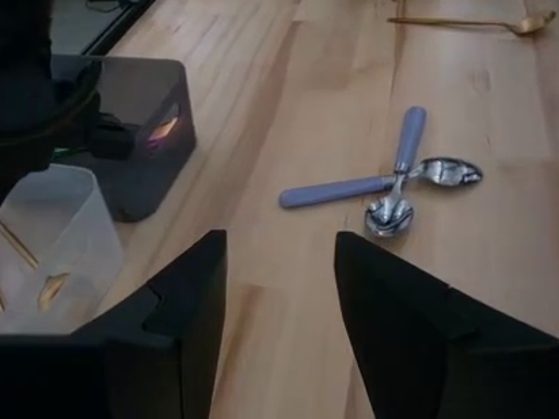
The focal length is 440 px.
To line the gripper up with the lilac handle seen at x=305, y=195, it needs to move 4cm right.
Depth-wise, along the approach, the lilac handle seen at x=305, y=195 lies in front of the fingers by 24cm.
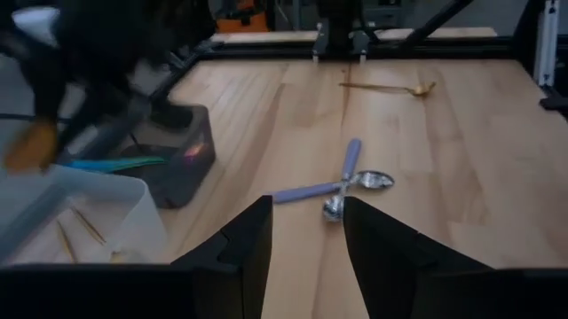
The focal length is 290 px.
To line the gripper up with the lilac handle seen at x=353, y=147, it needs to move 9cm right.
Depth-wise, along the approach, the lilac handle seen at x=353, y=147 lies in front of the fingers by 31cm.
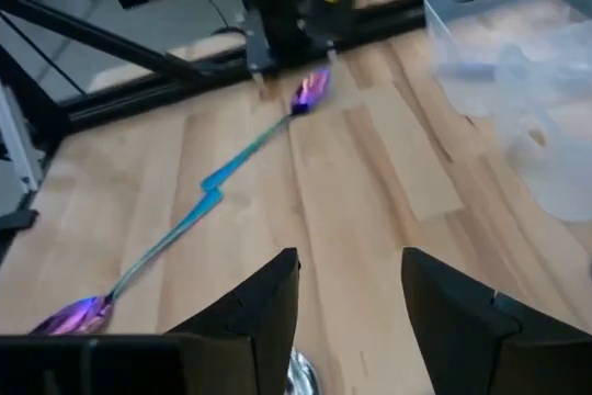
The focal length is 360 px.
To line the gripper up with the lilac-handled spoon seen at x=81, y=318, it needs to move 21cm left.
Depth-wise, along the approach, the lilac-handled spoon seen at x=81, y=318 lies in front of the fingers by 14cm.
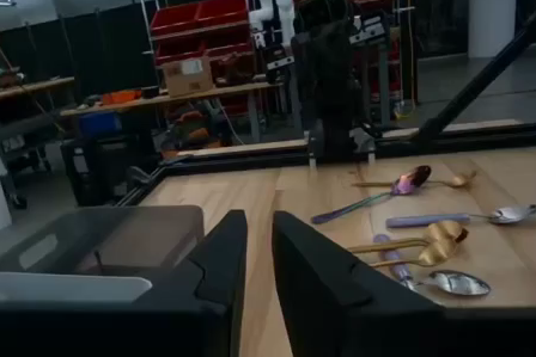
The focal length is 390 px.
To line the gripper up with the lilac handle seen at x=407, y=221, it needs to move 21cm right.
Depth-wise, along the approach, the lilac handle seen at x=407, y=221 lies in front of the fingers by 34cm.
